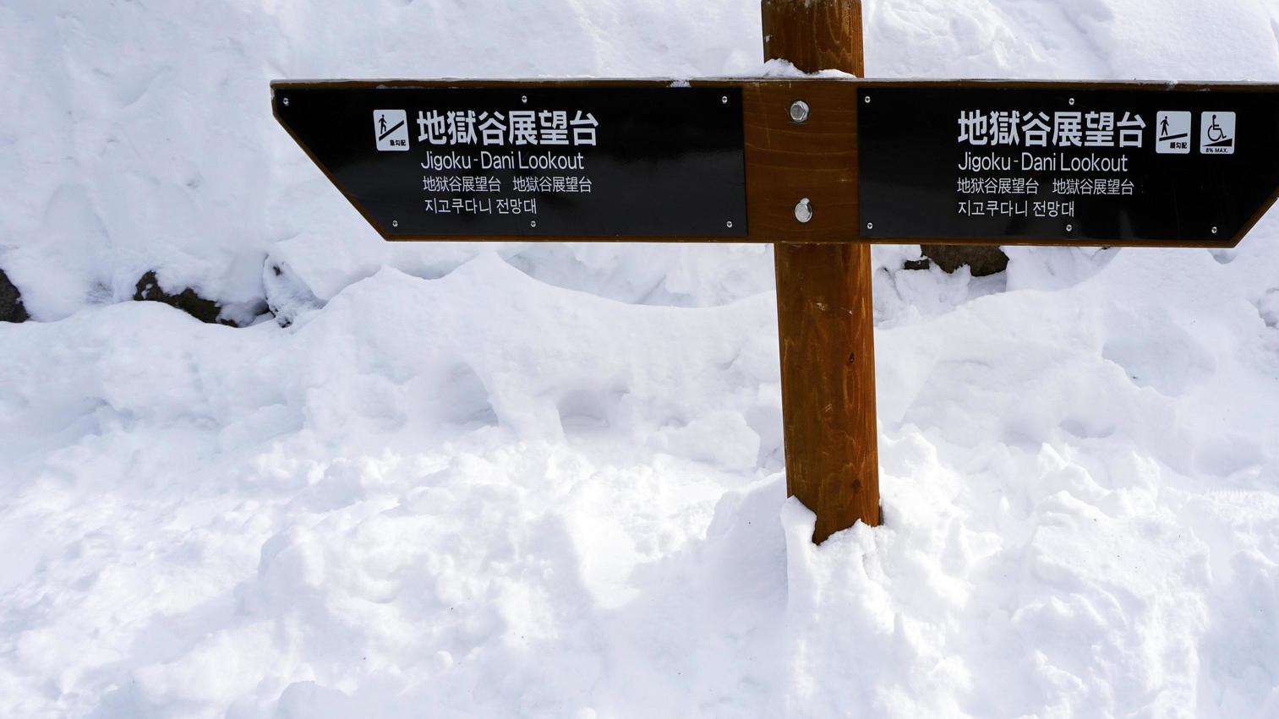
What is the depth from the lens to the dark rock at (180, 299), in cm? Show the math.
Opposite edges: (136, 283), (221, 310)
Actual span parallel to the image plane ≈ 37.0 cm
Apparent span = sqrt((221 - 136)^2 + (310 - 283)^2) = 89 px
Focal length ≈ 1000 px
Distance = focal length * actual span / apparent span = 1000 * 37.0 / 89 = 415.7 cm
